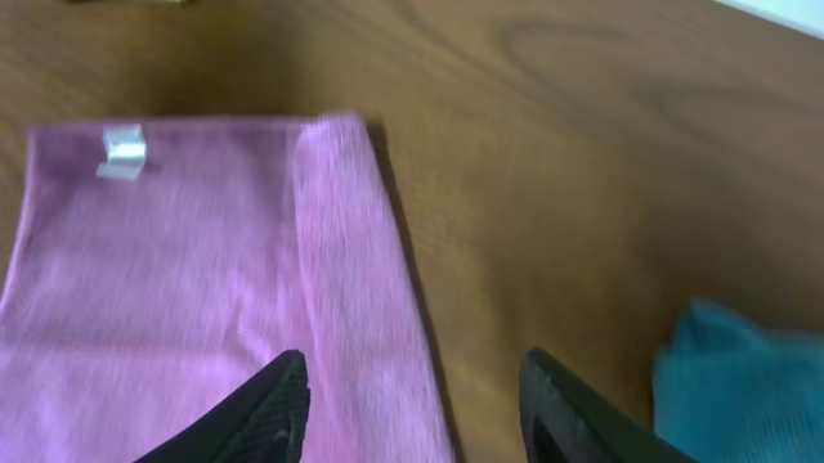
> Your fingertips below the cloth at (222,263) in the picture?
Yes.
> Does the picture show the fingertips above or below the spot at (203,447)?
In the picture, the fingertips are above the spot at (203,447).
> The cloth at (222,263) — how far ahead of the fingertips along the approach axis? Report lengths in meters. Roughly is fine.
Along the gripper's pointing direction, the cloth at (222,263) lies ahead of the fingertips by 0.13 m.
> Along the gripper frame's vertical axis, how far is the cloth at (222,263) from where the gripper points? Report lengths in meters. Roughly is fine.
The up/down move of the end effector in its own frame that lines it up with the cloth at (222,263) is 0.04 m down.
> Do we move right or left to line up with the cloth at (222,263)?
The cloth at (222,263) lies to the gripper's left.
